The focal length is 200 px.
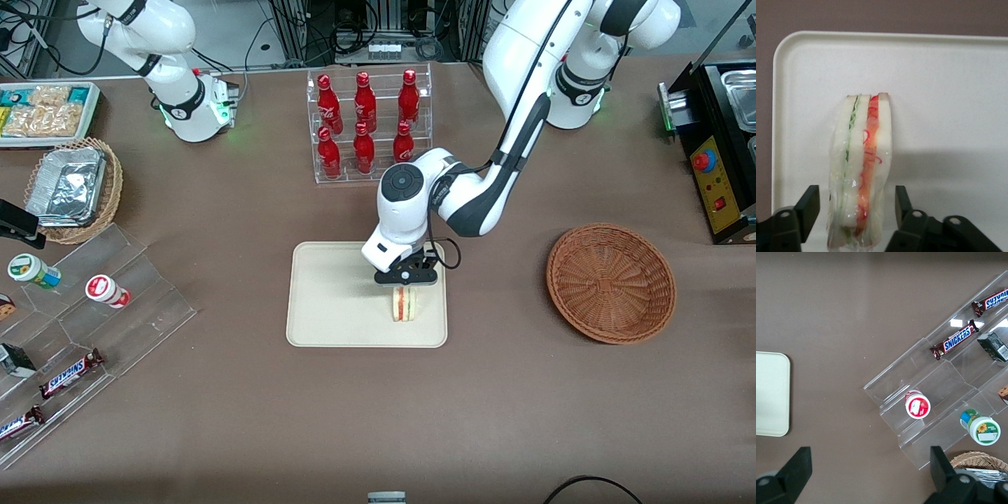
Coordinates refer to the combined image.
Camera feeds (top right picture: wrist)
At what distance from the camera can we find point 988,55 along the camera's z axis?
22.8 cm

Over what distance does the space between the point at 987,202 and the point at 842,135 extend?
0.602ft

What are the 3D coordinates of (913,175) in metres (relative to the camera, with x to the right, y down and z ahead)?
(0.036, 0.056, 0.230)

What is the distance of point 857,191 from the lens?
14.1 centimetres

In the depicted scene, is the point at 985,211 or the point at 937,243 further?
the point at 985,211

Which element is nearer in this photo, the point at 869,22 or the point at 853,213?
the point at 853,213

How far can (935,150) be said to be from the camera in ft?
0.755

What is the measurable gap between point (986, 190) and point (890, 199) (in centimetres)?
10.9

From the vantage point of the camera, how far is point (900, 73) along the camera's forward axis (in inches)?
8.90

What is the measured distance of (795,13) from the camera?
0.733ft

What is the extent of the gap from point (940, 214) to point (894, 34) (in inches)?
8.11

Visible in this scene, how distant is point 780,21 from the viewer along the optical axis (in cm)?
22.3

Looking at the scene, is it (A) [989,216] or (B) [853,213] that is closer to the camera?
(B) [853,213]

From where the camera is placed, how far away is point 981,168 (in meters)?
0.232

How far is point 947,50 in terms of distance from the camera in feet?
0.745

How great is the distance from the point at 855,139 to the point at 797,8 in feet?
0.557

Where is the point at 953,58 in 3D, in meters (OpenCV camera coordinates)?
(0.078, -0.074, 0.227)
